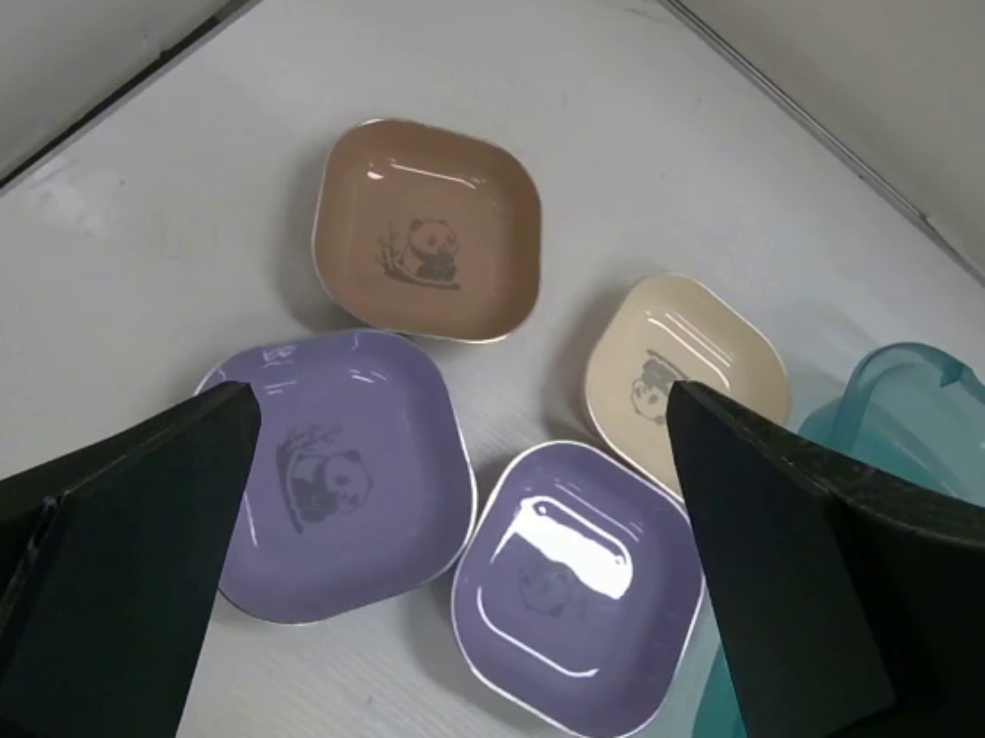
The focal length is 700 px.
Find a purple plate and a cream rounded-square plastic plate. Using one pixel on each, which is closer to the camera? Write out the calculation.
Purple plate: at (361, 497), depth ~ 39.1 cm
Cream rounded-square plastic plate: at (672, 329), depth ~ 50.7 cm
Compare the depths: 39.1 < 50.7
Answer: purple plate
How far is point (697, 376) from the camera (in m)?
0.50
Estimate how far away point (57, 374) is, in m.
0.36
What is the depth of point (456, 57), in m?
0.52
